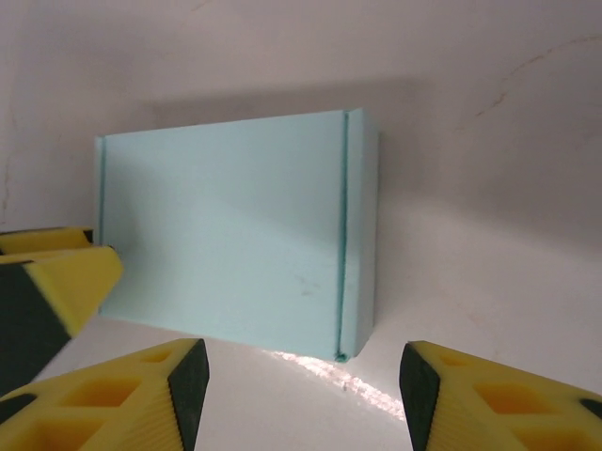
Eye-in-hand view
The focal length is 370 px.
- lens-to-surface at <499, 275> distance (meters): 0.161
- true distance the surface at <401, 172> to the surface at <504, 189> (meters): 0.045
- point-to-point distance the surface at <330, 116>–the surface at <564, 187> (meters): 0.101
